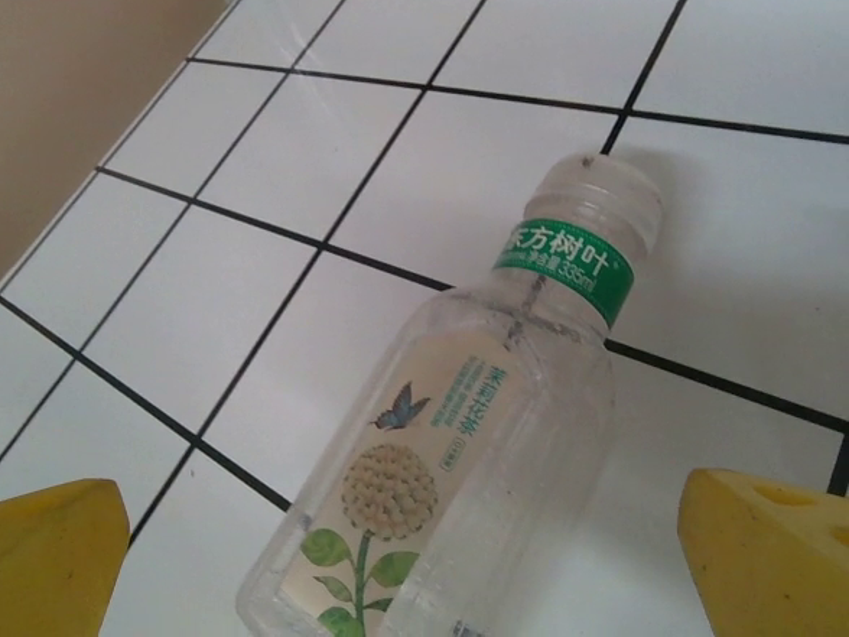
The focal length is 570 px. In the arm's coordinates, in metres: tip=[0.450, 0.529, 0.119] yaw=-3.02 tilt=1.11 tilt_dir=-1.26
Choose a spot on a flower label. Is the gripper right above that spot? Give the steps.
Flower label: at (436, 413)
Going straight down, the gripper lands at: (516, 589)
Error right in the picture ≈ -0.003 m
Error up in the picture ≈ 0.031 m
Picture right, in the arm's axes = (cos(yaw), sin(yaw)) = (cos(-3.02), sin(-3.02)) = (-0.993, -0.121)
Picture up, in the arm's axes = (-sin(yaw), cos(yaw)) = (0.121, -0.993)
Move = error right · picture right + error up · picture up = -0.003 · (-0.993, -0.121) + 0.031 · (0.121, -0.993) = (0.007, -0.030) m
Target = tip + move = (0.450, 0.529) + (0.007, -0.030) = (0.457, 0.499) m
Length of the move = √(0.007² + (-0.030)²) = 0.031 m
Lined up (within 0.02 m)? 0.031 ≥ 0.02, so no
